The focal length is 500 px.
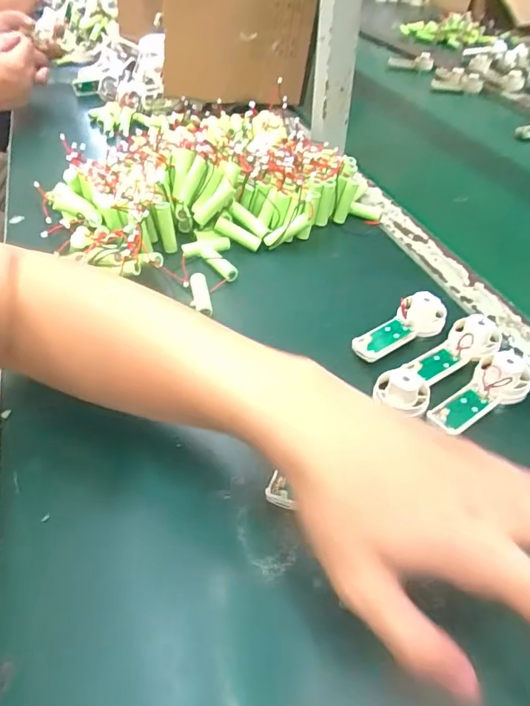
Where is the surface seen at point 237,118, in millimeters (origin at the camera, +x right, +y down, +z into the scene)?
(-38, -333, 708)

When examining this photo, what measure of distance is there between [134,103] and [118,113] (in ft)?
0.133

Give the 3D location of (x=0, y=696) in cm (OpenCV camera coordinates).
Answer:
(-12.8, 16.6, 24.2)

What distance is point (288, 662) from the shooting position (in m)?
0.260

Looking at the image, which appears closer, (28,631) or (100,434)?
(28,631)

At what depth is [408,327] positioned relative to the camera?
1.365 ft

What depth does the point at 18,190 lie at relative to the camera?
3.143ft

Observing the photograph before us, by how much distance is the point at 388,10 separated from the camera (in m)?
1.780

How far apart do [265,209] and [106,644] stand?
408mm

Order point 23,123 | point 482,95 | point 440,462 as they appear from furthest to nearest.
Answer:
point 482,95, point 23,123, point 440,462

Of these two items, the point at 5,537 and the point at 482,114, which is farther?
the point at 482,114

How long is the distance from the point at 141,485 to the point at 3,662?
0.377 ft

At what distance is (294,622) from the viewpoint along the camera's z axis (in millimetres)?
271

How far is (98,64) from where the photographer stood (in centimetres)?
97.4

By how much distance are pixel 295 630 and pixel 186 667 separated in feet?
0.196

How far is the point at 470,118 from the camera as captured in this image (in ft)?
3.215

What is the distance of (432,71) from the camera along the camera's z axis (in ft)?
3.670

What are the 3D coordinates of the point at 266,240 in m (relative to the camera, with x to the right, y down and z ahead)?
(0.002, -0.117, 0.518)

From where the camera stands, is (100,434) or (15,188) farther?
(15,188)

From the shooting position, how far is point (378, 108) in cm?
111.8

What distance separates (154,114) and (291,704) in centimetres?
78.7

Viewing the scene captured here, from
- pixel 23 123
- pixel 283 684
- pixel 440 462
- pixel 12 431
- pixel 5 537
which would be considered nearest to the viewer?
pixel 440 462

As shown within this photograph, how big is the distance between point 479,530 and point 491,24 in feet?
5.165
